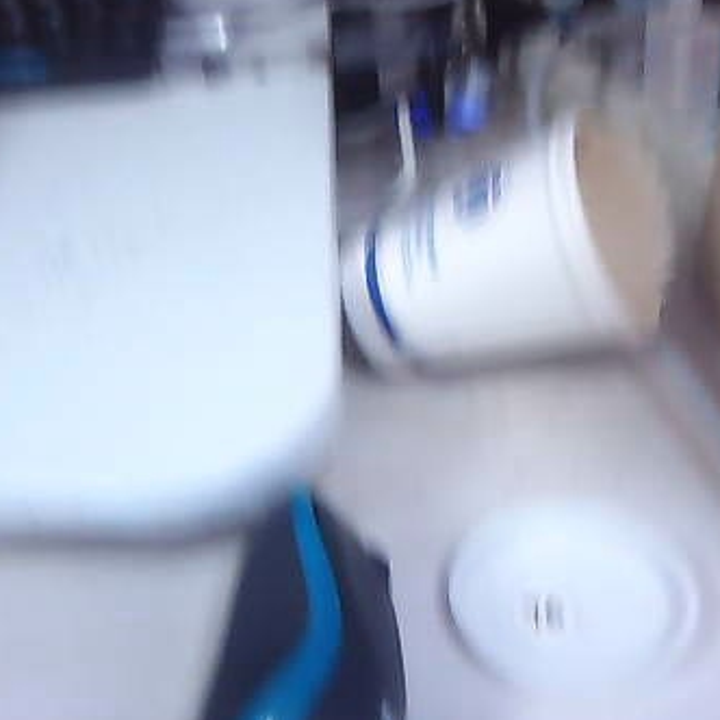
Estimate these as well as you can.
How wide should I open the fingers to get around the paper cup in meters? 0.067 m.
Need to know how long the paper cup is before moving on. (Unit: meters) 0.110 m.
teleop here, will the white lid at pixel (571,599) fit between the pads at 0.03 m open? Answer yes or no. No.
